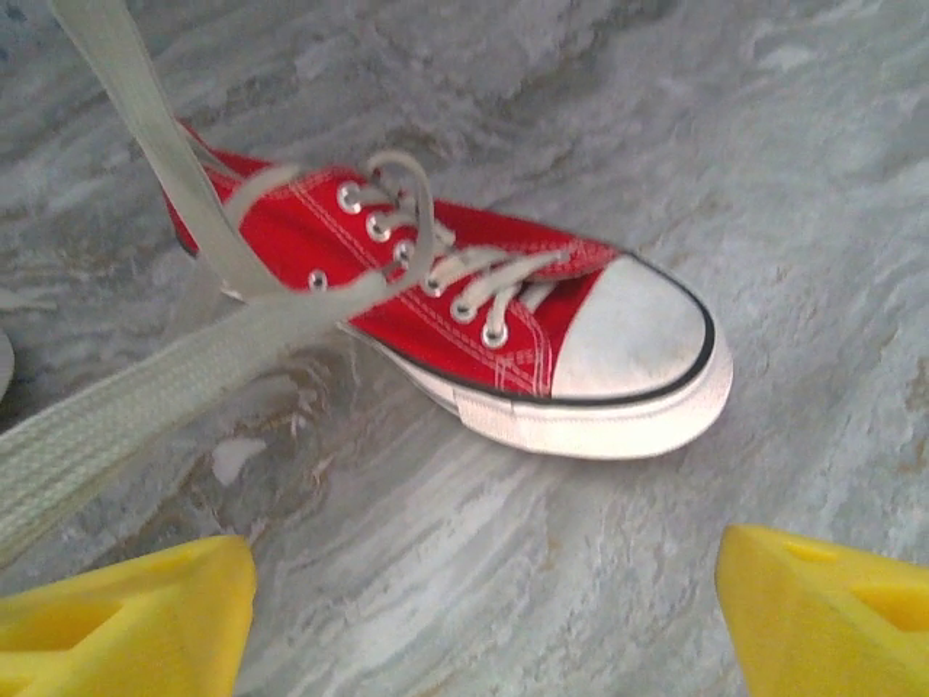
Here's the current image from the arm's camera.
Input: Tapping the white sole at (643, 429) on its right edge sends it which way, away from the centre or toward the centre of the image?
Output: toward the centre
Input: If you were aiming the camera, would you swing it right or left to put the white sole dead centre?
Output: right
